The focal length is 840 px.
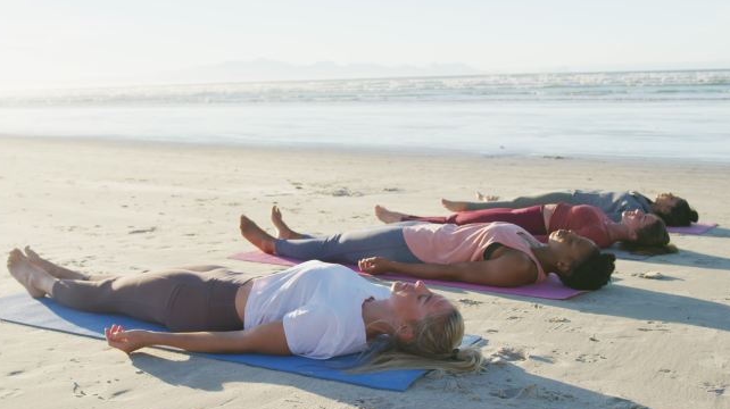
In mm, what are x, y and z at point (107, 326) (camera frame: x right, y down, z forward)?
(-1366, 648, 4446)

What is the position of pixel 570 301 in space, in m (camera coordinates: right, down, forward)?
(1.27, 0.60, 5.19)

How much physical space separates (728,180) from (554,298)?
629 cm

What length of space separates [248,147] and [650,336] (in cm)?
1236

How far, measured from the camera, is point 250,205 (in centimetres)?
919

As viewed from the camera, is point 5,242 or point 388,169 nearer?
point 5,242

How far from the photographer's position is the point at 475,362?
3.81 m

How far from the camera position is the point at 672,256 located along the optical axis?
21.7ft

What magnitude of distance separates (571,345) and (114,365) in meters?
2.25

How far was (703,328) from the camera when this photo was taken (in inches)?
180

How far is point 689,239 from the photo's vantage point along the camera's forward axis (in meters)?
7.30

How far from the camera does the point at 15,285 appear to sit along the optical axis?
546 centimetres

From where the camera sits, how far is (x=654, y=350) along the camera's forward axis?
420 centimetres

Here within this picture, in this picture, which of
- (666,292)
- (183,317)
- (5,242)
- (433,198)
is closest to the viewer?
(183,317)

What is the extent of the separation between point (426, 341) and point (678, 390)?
3.62ft

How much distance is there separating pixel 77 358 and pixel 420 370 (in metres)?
1.65

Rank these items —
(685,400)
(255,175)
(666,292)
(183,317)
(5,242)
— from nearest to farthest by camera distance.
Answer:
(685,400), (183,317), (666,292), (5,242), (255,175)

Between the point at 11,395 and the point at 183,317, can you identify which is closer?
the point at 11,395

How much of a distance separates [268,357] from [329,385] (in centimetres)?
42

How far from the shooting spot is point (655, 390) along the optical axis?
365 cm

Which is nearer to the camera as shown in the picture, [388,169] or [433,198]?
[433,198]

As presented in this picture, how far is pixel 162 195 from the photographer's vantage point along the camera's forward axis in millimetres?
9813

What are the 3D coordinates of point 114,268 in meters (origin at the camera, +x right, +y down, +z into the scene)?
(-1.80, 0.46, 6.03)
